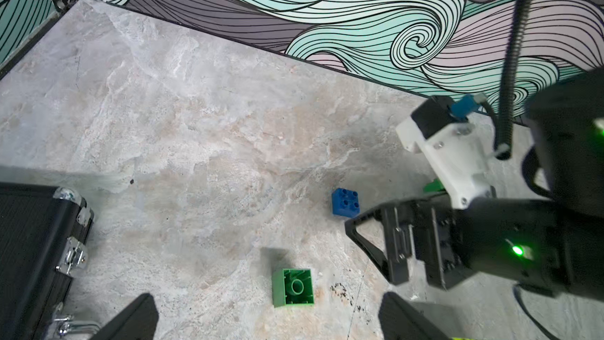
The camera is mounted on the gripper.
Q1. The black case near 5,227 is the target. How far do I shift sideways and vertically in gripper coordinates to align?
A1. Left by 8.2 inches, down by 1.4 inches.

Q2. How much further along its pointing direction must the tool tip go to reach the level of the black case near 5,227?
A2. Approximately 3.3 inches.

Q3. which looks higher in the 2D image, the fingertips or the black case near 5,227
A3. The black case near 5,227.

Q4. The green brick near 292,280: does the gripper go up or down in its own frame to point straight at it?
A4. Down.

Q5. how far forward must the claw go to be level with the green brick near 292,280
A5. Approximately 4.3 inches.

